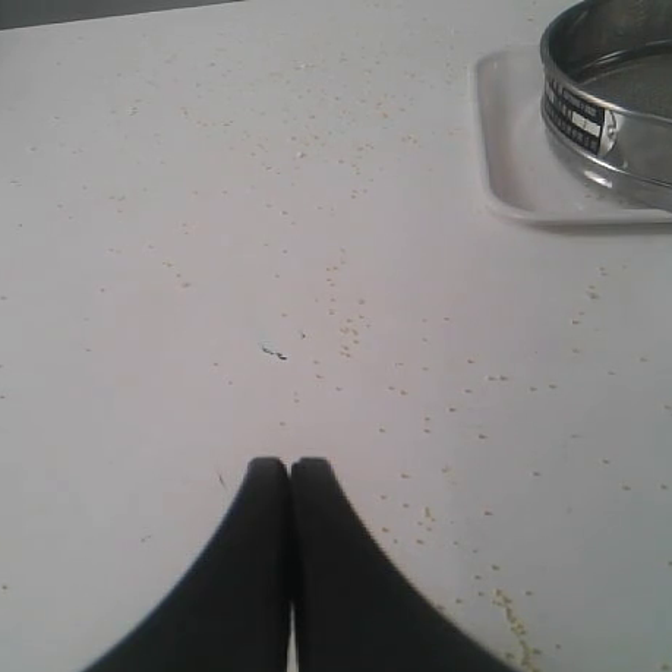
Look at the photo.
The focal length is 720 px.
- Which direction along the image's vertical axis must the gripper shift to point at the sieve near (646, 139)?
- Up.
- How far do I shift left or right to line up with the sieve near (646, 139)?
- 0.17 meters to the right.
- Moving forward 0.4 meters along where it's aimed, does the hand stay short of the sieve near (646, 139)? True or false?
- False.
